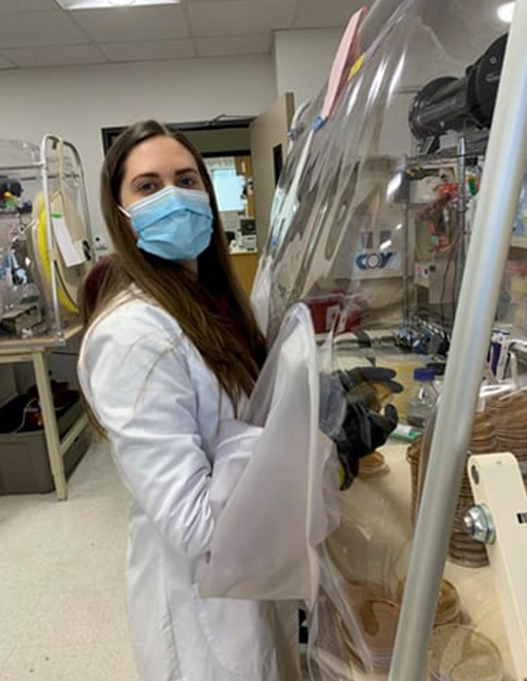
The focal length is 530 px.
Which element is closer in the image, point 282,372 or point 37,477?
point 282,372

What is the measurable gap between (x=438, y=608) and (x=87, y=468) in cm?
293

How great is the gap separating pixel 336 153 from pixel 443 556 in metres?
0.52

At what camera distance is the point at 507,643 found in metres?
0.49

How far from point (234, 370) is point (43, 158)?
2334mm

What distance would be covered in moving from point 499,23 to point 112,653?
1.99m

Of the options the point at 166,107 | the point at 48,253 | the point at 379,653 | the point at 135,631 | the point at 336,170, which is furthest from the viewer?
the point at 166,107

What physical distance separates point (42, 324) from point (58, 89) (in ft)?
6.75

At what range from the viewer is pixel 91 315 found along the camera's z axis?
3.34ft

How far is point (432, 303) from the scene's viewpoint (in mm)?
726

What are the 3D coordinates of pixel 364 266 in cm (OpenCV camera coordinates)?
(12, -9, 62)

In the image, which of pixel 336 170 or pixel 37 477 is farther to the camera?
pixel 37 477

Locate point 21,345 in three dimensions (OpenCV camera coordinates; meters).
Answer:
(-1.21, 0.02, 2.66)

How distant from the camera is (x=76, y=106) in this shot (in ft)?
13.0

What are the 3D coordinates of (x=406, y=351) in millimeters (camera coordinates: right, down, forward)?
(193, 15, 722)

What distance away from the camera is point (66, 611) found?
1.99 m

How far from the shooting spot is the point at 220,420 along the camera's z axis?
863mm

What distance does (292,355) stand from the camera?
597 mm

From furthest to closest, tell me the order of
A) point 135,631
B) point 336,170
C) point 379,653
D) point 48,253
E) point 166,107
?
point 166,107 → point 48,253 → point 135,631 → point 336,170 → point 379,653

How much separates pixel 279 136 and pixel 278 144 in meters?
0.05

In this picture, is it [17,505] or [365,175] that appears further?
[17,505]

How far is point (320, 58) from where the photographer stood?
365 cm

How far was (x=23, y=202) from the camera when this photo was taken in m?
3.08
